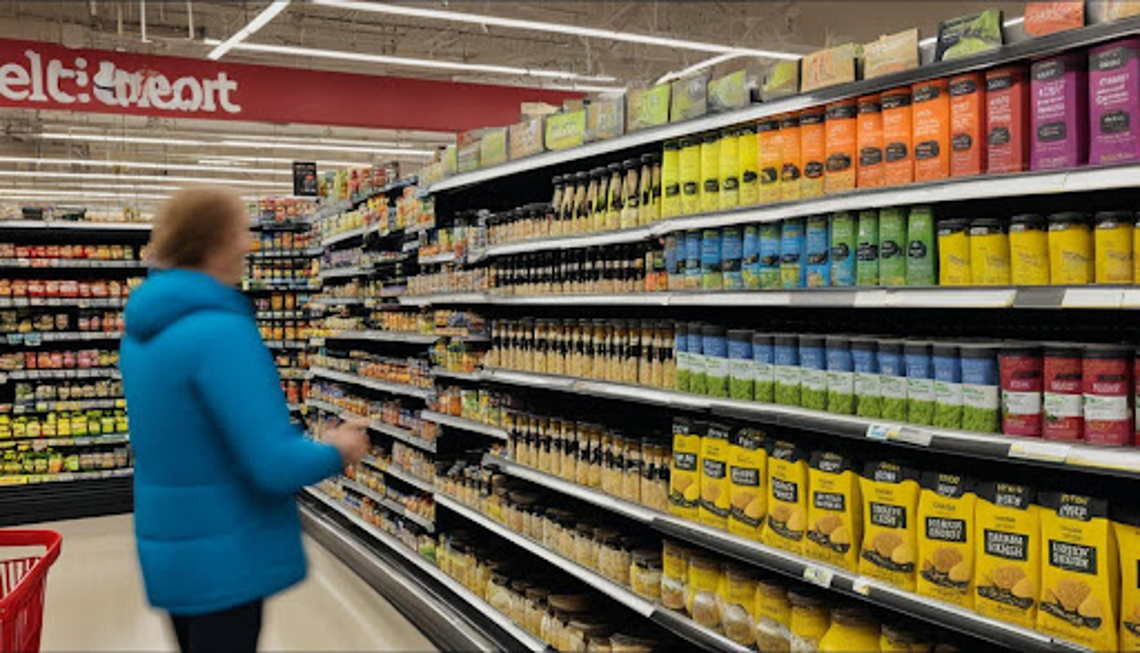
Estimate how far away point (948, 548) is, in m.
2.297
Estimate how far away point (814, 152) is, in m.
2.641
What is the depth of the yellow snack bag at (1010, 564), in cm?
216.2
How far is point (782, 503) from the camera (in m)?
2.764
